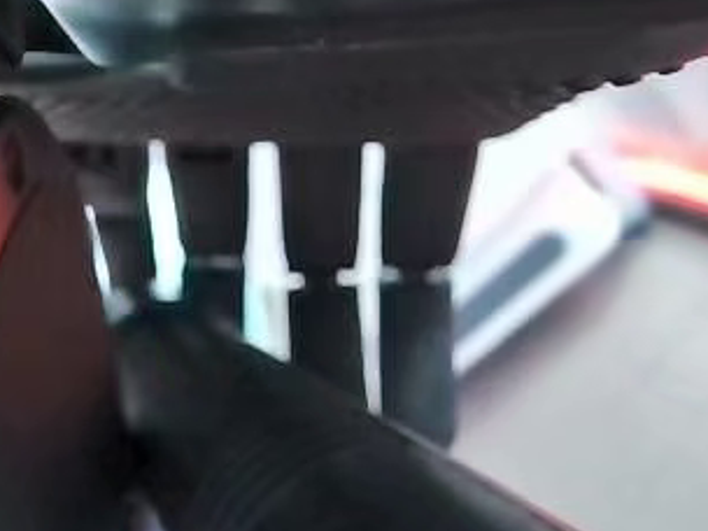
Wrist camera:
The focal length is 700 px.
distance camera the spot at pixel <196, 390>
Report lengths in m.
0.086 m, roughly.
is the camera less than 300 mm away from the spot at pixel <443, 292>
Yes.
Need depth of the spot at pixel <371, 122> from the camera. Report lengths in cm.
I'd estimate 8.3 cm.
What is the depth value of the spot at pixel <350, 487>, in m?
0.067 m, roughly.
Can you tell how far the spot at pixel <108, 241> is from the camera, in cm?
I'd say 12.5 cm.
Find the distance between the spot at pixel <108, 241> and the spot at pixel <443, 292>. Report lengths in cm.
roughly 6.2 cm
